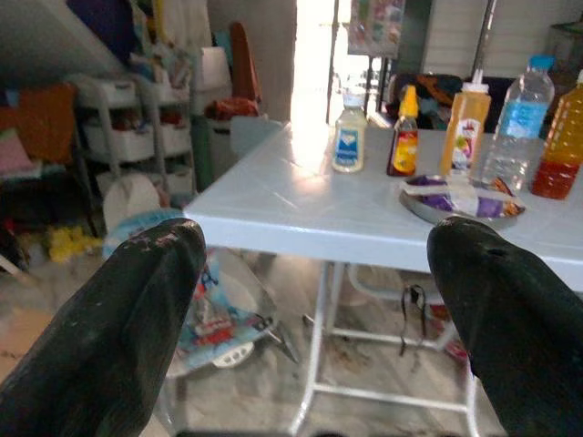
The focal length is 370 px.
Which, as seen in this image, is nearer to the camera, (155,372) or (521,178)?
(155,372)

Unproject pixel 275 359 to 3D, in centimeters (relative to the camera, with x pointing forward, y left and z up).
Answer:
(116.5, 5.8, -44.8)

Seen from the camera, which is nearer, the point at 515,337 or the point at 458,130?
the point at 515,337

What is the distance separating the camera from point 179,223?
92mm

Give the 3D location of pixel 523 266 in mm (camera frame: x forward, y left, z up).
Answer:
(69, -43, -9)

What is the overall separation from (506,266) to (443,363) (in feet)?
4.121

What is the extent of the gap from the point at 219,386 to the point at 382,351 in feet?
1.697

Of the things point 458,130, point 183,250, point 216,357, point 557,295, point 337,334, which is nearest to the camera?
point 557,295

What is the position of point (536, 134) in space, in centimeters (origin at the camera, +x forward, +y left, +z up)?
(59.3, -38.9, 13.2)

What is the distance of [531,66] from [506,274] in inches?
26.33

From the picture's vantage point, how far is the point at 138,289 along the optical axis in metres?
0.064

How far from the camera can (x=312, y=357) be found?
0.920m

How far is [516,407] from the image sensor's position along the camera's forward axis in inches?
2.60

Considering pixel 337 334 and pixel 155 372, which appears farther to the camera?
pixel 337 334

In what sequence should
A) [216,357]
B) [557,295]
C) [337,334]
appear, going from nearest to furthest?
1. [557,295]
2. [216,357]
3. [337,334]

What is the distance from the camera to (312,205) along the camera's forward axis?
1.796 ft

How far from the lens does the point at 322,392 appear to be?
3.492 ft

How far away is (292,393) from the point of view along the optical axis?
1.055 meters

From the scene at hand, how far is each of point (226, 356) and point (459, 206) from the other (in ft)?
2.413

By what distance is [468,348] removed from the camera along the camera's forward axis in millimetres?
82

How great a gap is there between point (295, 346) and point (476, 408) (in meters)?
0.551

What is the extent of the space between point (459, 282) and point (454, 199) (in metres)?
0.460

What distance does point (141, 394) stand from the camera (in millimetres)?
67
